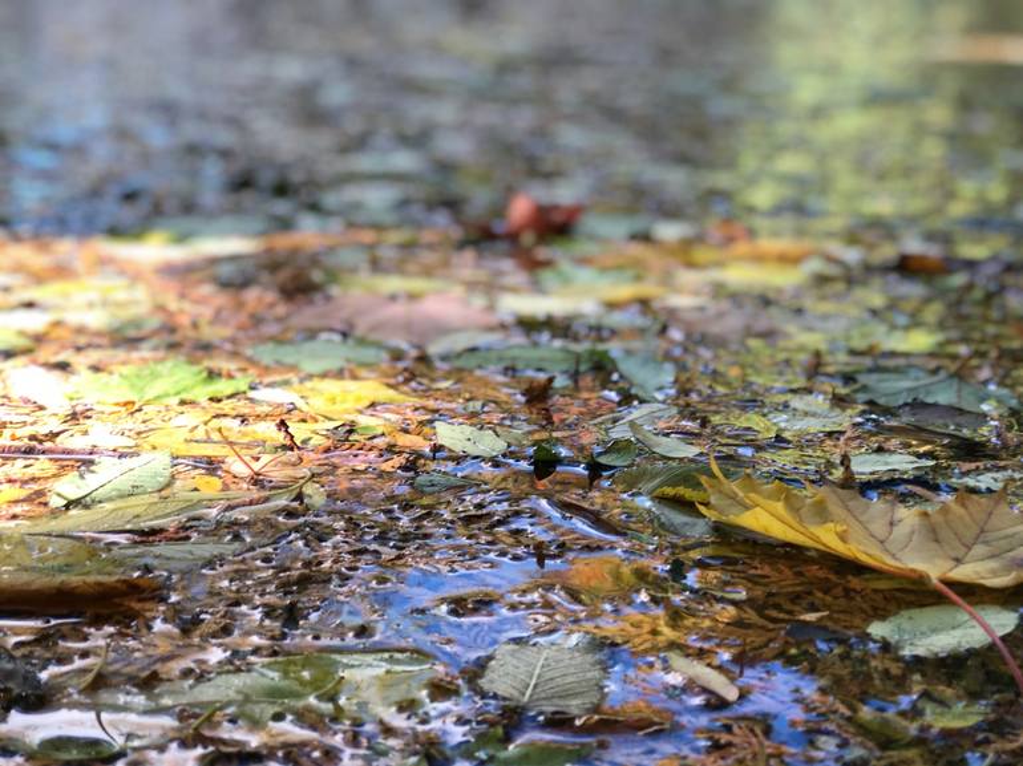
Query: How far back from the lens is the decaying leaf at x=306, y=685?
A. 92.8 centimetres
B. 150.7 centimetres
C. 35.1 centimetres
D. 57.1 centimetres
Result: D. 57.1 centimetres
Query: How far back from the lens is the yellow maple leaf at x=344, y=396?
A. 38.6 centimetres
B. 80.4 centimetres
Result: B. 80.4 centimetres
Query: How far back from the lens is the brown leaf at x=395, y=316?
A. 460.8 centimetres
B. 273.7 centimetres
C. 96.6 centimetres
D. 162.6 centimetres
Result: C. 96.6 centimetres
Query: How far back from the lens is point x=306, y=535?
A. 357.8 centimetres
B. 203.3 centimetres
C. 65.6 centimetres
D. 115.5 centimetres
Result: C. 65.6 centimetres
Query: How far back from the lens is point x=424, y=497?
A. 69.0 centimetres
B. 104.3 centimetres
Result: A. 69.0 centimetres
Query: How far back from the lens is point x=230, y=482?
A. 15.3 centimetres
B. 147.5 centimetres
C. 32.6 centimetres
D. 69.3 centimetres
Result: D. 69.3 centimetres
